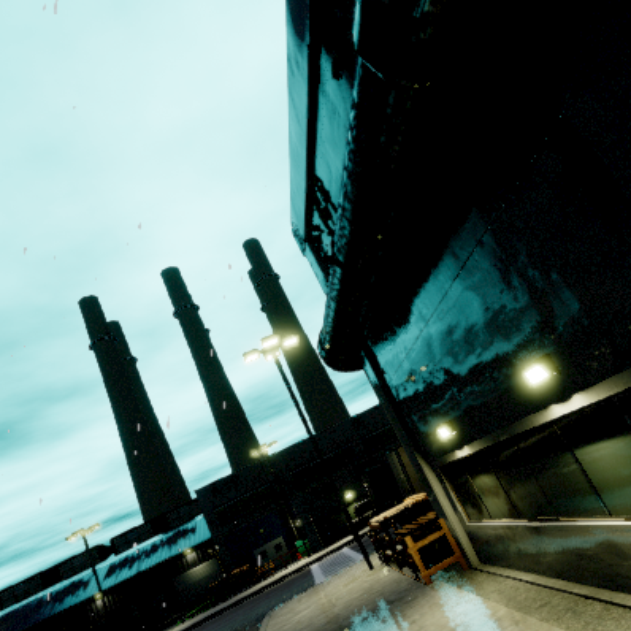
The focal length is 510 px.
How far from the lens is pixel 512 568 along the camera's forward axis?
10126 millimetres

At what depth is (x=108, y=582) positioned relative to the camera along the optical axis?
49365 millimetres

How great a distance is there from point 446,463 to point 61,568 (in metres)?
59.7

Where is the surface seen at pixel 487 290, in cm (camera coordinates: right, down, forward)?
(247, -35, 704)

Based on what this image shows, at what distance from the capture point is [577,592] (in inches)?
291

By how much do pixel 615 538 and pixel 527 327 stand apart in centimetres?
301

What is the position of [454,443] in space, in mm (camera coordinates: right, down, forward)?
(3028, 2746, 10601)

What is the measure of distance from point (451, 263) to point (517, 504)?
4.81m

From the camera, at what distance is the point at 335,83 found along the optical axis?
9386 mm

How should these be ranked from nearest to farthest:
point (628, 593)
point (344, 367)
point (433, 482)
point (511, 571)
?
point (628, 593)
point (511, 571)
point (433, 482)
point (344, 367)

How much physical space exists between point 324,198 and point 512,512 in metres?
8.23

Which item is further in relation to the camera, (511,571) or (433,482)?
(433,482)

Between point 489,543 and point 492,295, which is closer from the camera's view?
point 492,295

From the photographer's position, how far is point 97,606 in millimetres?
52877

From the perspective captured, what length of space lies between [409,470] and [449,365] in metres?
17.2

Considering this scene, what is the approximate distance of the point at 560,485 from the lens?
735 centimetres

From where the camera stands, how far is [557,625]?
684 centimetres

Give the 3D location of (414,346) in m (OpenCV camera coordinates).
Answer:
(2.16, 0.66, 10.66)

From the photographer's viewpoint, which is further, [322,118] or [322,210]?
[322,210]

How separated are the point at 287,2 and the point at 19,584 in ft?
216

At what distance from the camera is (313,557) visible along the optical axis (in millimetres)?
39400

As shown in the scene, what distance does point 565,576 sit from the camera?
8.02m

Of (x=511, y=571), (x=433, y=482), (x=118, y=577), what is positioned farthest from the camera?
(x=118, y=577)
